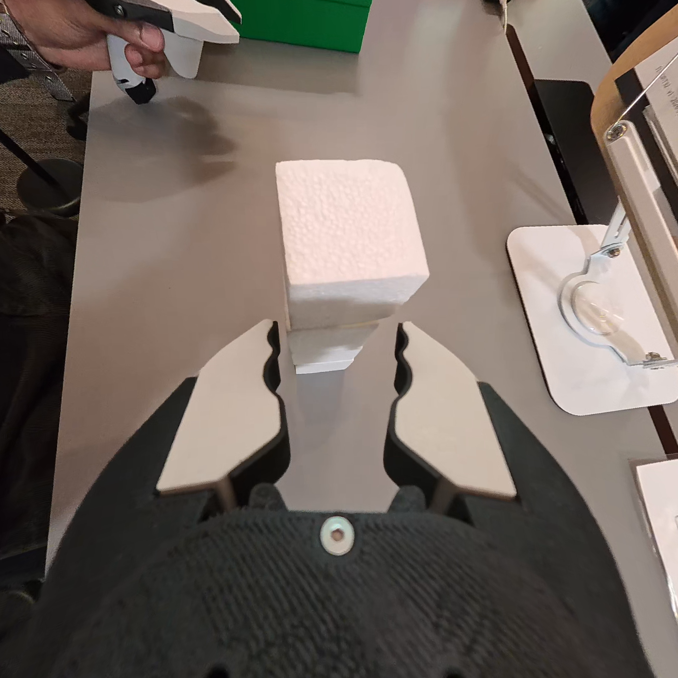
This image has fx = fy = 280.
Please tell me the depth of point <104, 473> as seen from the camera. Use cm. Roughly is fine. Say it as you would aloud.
Six centimetres
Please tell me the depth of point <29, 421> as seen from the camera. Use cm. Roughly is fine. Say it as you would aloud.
Twenty-seven centimetres
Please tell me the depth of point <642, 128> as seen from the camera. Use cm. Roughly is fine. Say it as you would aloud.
Twenty-one centimetres
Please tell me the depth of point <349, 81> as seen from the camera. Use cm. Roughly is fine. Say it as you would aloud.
Thirty-eight centimetres
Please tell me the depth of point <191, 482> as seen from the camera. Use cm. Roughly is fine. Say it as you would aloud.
Six centimetres
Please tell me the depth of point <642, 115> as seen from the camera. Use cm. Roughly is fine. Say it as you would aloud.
Twenty-one centimetres
